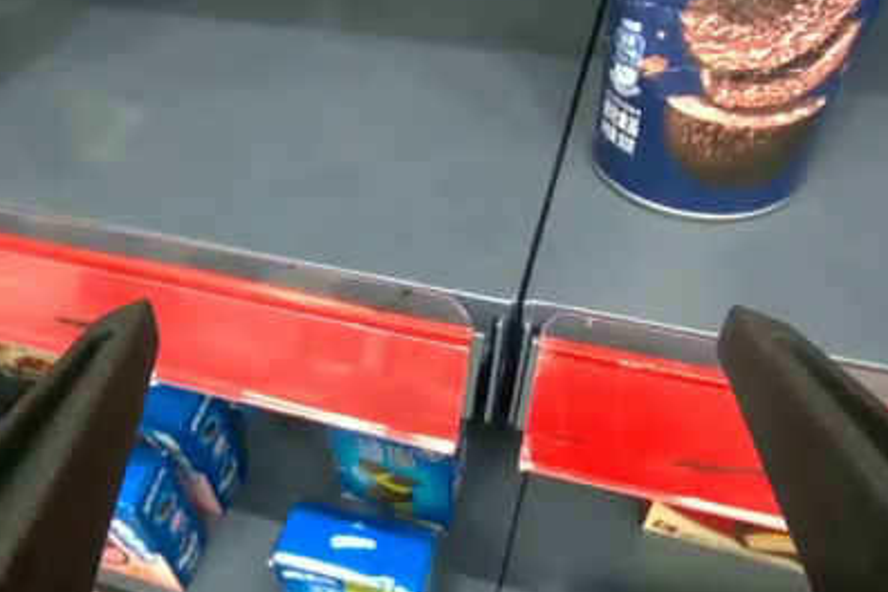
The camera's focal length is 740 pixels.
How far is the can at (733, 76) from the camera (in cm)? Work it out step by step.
Actual size ≈ 6.5 cm
Endpoints: (603, 64), (840, 86)
Size in the image = √((840 − 603)² + (86 − 64)²) = 238 px
Distance from the camera = focal length × actual size ÷ size in the image = 740 × 6.5 ÷ 238 = 20.2 cm
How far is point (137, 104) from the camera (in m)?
0.293
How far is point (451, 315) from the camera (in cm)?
21.4
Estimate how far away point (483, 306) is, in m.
0.217
